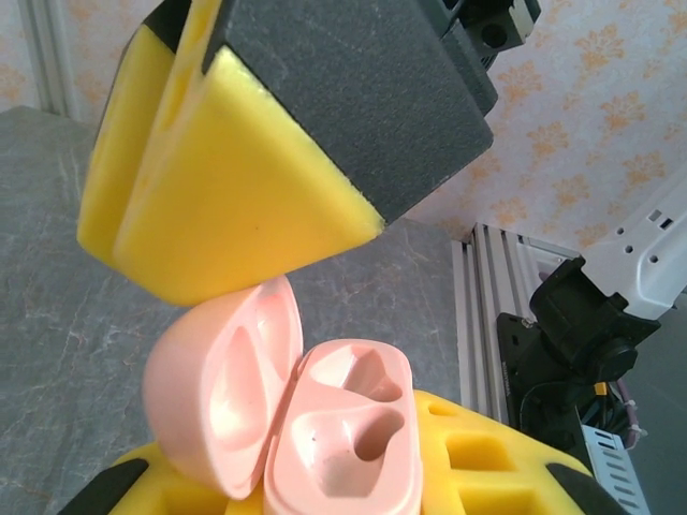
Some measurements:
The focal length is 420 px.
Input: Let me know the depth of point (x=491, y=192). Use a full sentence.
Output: The camera is separated from point (x=491, y=192) by 661mm.
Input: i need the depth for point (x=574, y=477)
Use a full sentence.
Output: The distance between the camera and point (x=574, y=477) comes out to 59mm.
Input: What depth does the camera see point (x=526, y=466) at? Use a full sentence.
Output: Looking through the camera, point (x=526, y=466) is about 62mm away.
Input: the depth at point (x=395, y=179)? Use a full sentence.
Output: Point (x=395, y=179) is at a depth of 68mm.
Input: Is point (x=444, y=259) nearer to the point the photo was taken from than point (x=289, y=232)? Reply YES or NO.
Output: NO
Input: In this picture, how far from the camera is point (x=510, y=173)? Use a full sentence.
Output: As far as I can tell, point (x=510, y=173) is 636mm from the camera.
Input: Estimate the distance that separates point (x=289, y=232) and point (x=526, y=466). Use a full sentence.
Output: The distance from point (x=289, y=232) to point (x=526, y=466) is 50mm.
